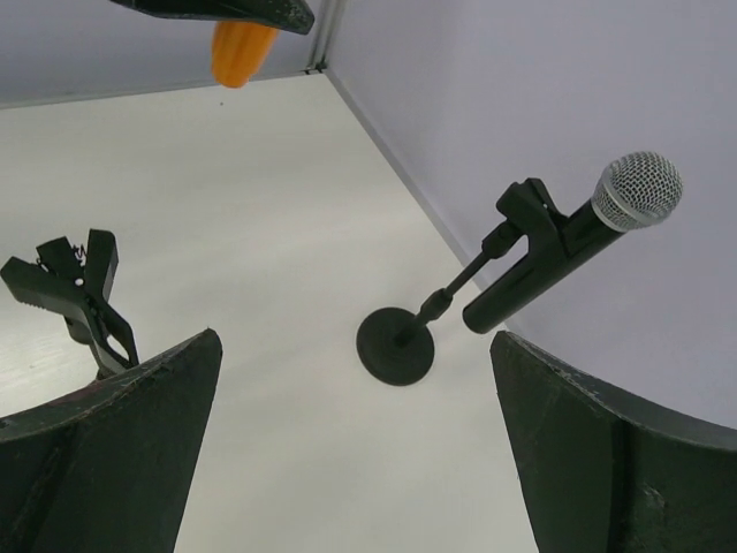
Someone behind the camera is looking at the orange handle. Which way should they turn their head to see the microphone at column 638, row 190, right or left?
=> right
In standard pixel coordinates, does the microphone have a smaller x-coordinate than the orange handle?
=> no
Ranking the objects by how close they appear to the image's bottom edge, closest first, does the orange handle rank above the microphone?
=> no
